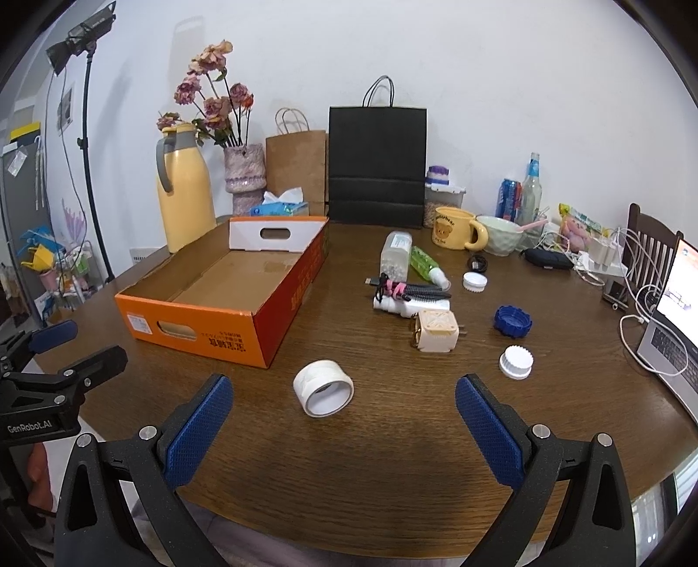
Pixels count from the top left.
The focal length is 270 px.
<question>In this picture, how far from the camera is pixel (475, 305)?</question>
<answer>Pixel (475, 305) appears at a camera distance of 35.7 cm.</answer>
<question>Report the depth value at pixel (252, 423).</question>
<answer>Pixel (252, 423) sits 20.3 cm from the camera.</answer>
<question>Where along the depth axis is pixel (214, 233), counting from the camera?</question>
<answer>Seen from the camera, pixel (214, 233) lies at a depth of 46.5 cm.</answer>
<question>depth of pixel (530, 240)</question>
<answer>Relative to the camera, pixel (530, 240) sits at a depth of 51.4 cm.</answer>
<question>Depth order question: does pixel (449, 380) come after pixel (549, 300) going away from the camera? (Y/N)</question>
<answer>N</answer>
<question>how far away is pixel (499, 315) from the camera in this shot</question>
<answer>Pixel (499, 315) is at a depth of 30.2 cm.</answer>
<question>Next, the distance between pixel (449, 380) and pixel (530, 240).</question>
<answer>Between pixel (449, 380) and pixel (530, 240), the distance is 48.2 cm.</answer>
